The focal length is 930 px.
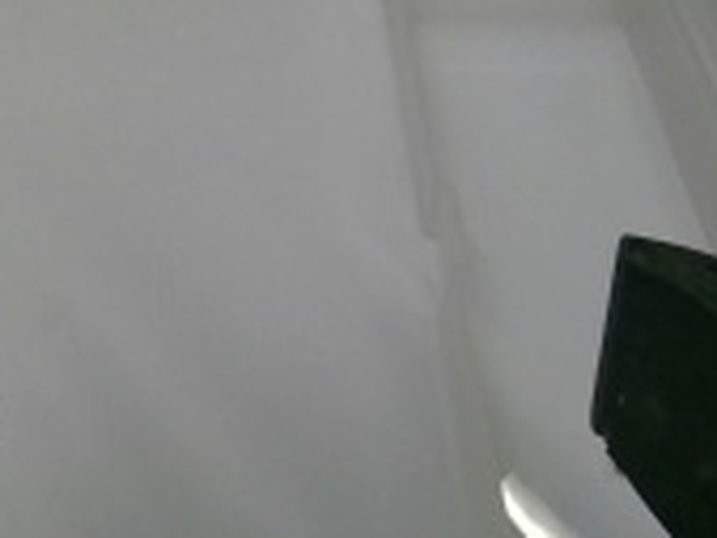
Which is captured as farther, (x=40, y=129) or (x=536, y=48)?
(x=536, y=48)

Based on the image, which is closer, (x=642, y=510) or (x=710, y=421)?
(x=710, y=421)

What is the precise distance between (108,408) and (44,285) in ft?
0.12

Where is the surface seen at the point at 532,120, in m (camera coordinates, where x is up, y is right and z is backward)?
(0.040, 0.045, -0.254)

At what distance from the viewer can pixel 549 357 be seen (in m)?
0.21

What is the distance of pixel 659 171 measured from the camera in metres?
0.25

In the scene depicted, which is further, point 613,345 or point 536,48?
point 536,48

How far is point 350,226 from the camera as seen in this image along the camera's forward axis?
227 mm

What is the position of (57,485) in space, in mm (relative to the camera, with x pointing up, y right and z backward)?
(-44, -61, -182)

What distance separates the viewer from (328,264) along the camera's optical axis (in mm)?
220

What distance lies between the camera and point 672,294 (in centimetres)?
9.5

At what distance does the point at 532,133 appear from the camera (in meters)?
0.25

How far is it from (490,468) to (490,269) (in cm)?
4.9

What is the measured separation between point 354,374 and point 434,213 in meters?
0.05

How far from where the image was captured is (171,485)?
7.30 inches

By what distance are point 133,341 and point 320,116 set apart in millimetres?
82

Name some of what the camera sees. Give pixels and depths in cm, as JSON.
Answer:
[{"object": "case", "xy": [659, 201], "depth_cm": 24.4}]

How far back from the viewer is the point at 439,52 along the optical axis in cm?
26.5
